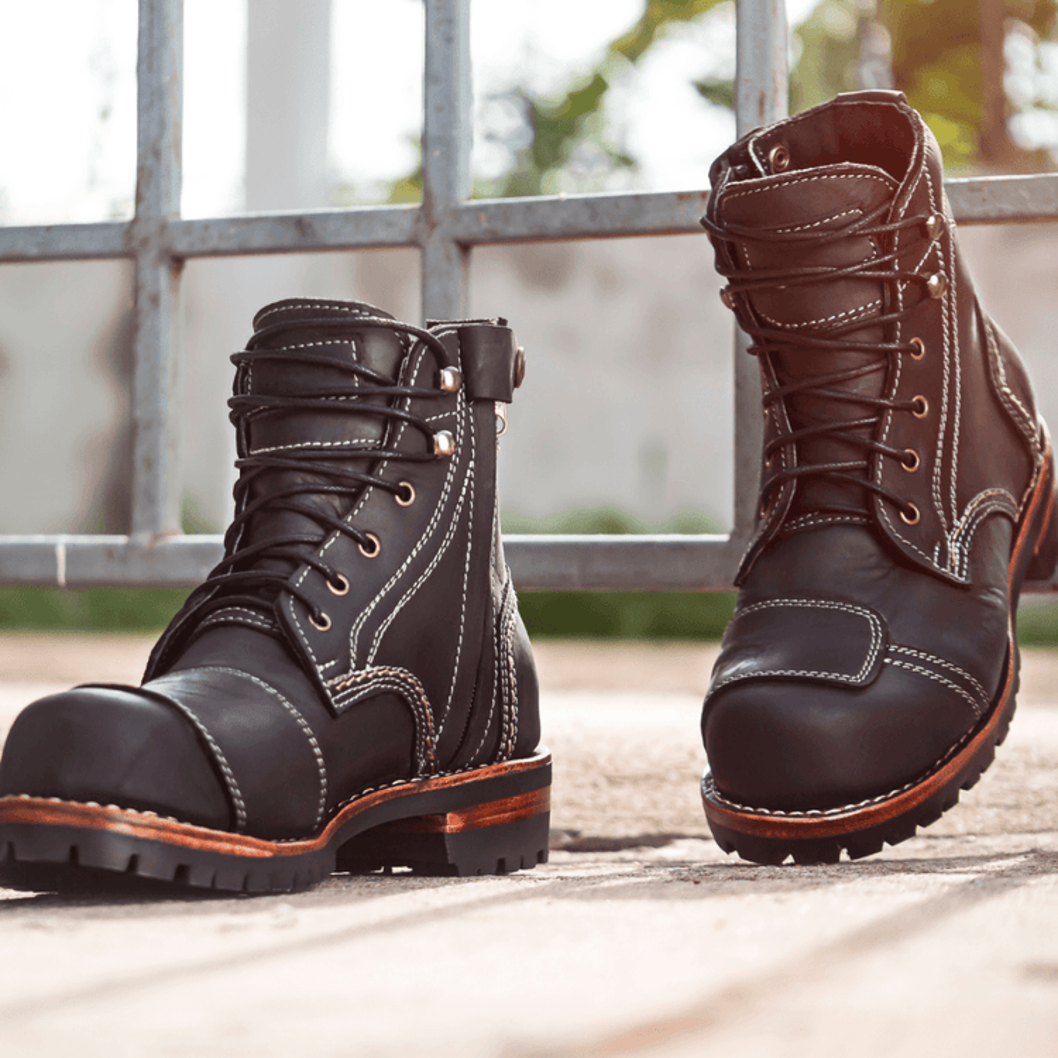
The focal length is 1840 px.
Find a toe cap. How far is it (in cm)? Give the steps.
Position in the image: (830, 739)
Opposite edges: (706, 751), (976, 720)
Span in pixels = sqrt((976 - 706)**2 + (751 - 720)**2) = 272 px
True span ~ 9.2 cm
Depth = focal length * true span / span in pixels = 1840 * 9.2 / 272 = 62.2 cm
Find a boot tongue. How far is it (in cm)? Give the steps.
Position in the image: (817, 305)
Opposite edges: (803, 172), (837, 508)
Span in pixels = sqrt((837 - 803)**2 + (508 - 172)**2) = 338 px
True span ~ 12.6 cm
Depth = focal length * true span / span in pixels = 1840 * 12.6 / 338 = 68.6 cm
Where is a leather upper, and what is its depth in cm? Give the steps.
Position in the image: (844, 419)
Opposite edges: (861, 797), (866, 92)
Span in pixels = sqrt((866 - 861)**2 + (797 - 92)**2) = 705 px
True span ~ 26.3 cm
Depth = focal length * true span / span in pixels = 1840 * 26.3 / 705 = 68.6 cm
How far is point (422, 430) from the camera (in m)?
0.643
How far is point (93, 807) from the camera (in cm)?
53.6
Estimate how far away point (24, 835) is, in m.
0.537
